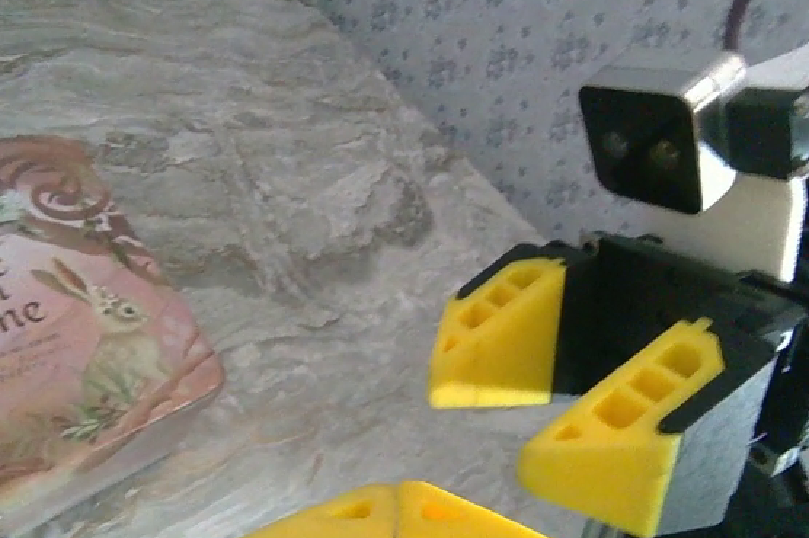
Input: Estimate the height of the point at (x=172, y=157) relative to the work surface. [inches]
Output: ~0.0 in
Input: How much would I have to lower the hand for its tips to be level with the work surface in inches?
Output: ~10.3 in
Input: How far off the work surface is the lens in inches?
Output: ~13.4 in
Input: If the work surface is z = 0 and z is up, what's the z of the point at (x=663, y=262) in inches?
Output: ~10.6 in
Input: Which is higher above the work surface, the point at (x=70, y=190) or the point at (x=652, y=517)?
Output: the point at (x=652, y=517)
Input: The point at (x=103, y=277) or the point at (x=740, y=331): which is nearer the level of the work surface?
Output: the point at (x=103, y=277)
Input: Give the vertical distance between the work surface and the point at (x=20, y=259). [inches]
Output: ~3.4 in
